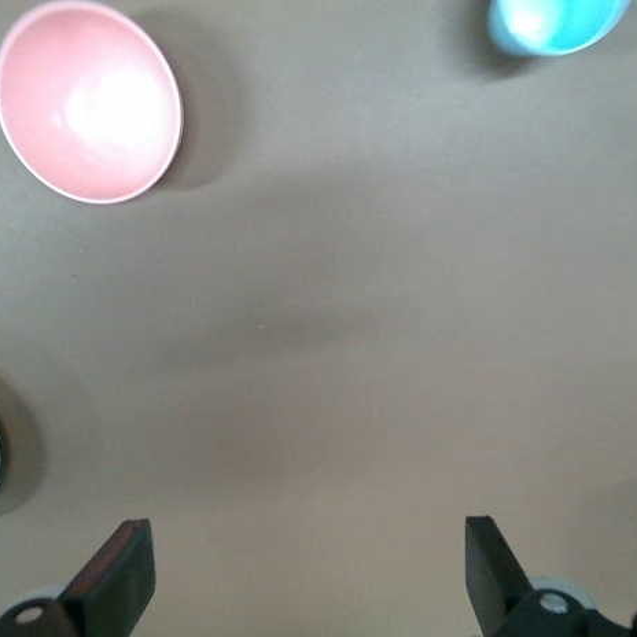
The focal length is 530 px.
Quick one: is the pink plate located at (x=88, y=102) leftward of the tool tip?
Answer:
yes
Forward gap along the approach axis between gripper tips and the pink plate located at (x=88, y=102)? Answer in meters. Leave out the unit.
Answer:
0.282
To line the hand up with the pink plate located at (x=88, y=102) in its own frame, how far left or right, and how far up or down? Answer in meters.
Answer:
0.191 to the left and 0.211 up
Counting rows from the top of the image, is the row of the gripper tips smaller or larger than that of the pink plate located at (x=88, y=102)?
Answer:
larger
